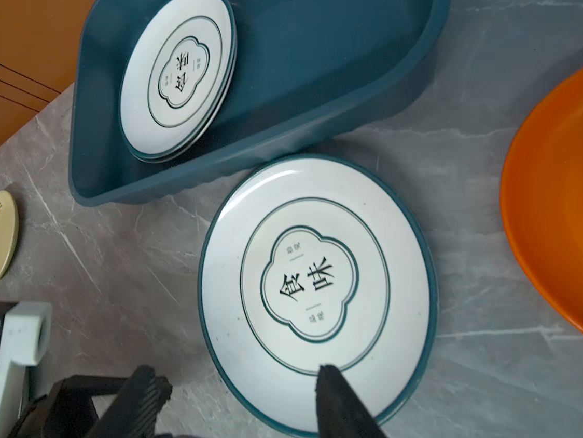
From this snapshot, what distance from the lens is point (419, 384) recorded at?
0.238m

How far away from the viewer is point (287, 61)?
30.4cm

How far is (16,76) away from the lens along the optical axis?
0.476 m

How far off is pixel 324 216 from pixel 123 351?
0.832 ft

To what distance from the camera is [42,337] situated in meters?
0.205

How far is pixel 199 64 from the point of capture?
1.084 feet

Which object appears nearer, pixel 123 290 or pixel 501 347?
pixel 501 347

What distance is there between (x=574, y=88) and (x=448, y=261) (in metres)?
0.107

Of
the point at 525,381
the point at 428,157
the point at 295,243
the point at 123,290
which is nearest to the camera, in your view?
the point at 525,381

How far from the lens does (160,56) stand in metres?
0.365

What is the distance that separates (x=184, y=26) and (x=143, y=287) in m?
0.265

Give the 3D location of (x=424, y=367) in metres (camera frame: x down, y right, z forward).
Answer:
(0.076, 0.072, 0.219)

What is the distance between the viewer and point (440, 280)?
0.784 feet

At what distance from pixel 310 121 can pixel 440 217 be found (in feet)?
0.337

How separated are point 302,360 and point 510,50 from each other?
0.773 feet

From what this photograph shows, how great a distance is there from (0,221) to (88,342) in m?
0.330

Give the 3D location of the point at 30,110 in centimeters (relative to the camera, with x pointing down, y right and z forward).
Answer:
(-18.2, -47.5, 55.3)

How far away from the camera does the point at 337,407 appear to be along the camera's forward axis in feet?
0.273

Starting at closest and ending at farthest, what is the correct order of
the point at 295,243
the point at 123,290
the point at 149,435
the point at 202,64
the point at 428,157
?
the point at 149,435
the point at 428,157
the point at 295,243
the point at 202,64
the point at 123,290

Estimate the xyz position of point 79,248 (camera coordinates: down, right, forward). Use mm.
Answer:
(36, -275, 418)

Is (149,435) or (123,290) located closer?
(149,435)

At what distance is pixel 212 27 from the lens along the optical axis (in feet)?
1.060
